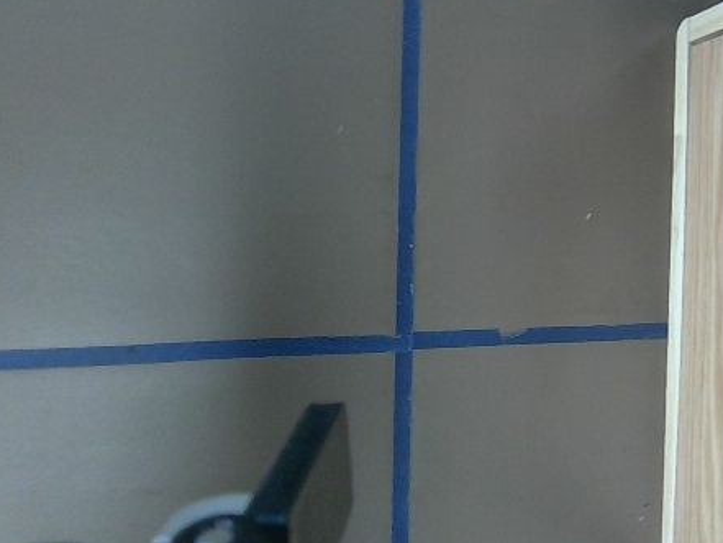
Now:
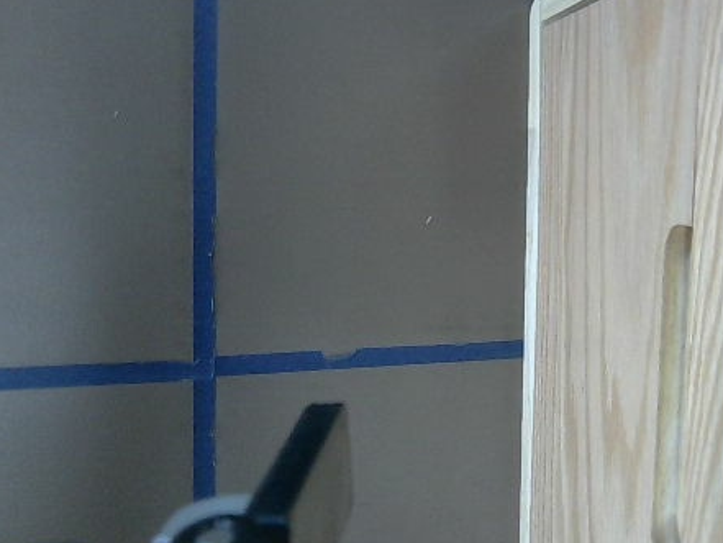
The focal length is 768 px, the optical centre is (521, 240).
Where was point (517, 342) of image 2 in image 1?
[662, 324]
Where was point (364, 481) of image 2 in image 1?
[532, 443]
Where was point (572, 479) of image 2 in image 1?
out of view
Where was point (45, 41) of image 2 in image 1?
[285, 68]
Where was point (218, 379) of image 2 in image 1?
[415, 352]
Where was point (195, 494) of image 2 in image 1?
[395, 449]
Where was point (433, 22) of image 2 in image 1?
[594, 44]
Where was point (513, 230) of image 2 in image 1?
[660, 225]
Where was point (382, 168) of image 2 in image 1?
[550, 170]
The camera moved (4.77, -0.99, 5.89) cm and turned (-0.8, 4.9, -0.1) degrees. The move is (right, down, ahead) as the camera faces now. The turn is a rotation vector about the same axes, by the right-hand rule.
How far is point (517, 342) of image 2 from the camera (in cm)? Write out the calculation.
Same point in image 1: (662, 324)
Lens distortion: small
Without the rotation = (662, 324) rotated by (0.8, -4.9, 0.1) degrees = (595, 312)
Disparity in x = 595 − 517 = 78 px
Pixels from centre = 595 − 521 = 74 px
Depth = (focal length × move right − pixels from centre × move ahead) ÷ disparity = (768 × 4.77 − 74 × 5.89) ÷ 78 = (3663.36 − 435.86) ÷ 78 = 3227.5 ÷ 78 = 41.4 cm
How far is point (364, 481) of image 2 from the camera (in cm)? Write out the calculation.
Same point in image 1: (532, 443)
Lens distortion: small
Without the rotation = (532, 443) rotated by (0.8, -4.9, 0.1) degrees = (466, 432)
Disparity in x = 466 − 364 = 102 px
Pixels from centre = 466 − 521 = -55 px
Depth = (focal length × move right − pixels from centre × move ahead) ÷ disparity = (768 × 4.77 − (-55) × 5.89) ÷ 102 = (3663.36 − (-323.95)) ÷ 102 = 3987.31 ÷ 102 = 39.1 cm
